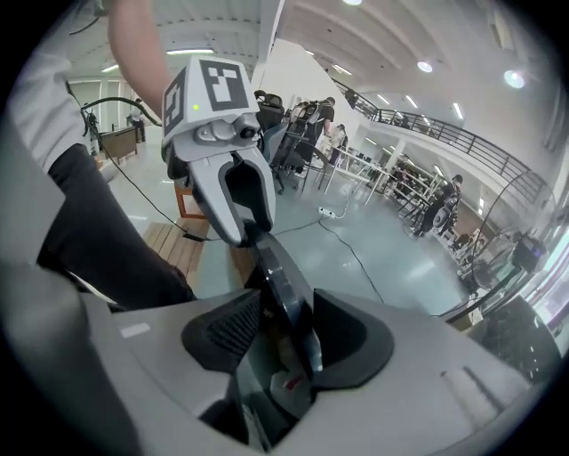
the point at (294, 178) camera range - 216.4 centimetres.
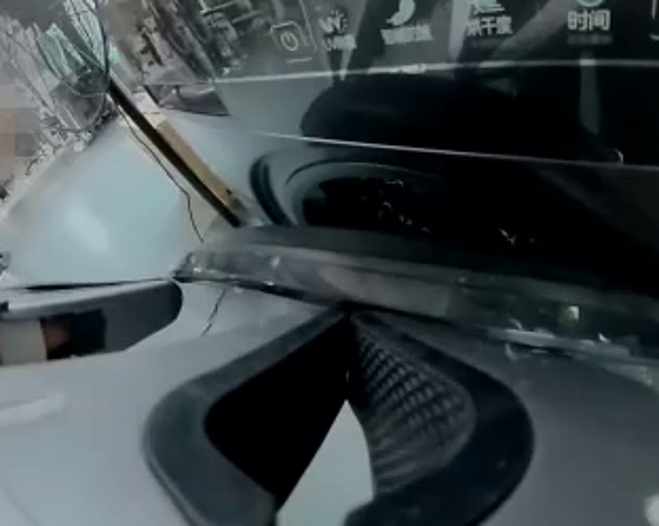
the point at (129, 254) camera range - 146.2 centimetres.
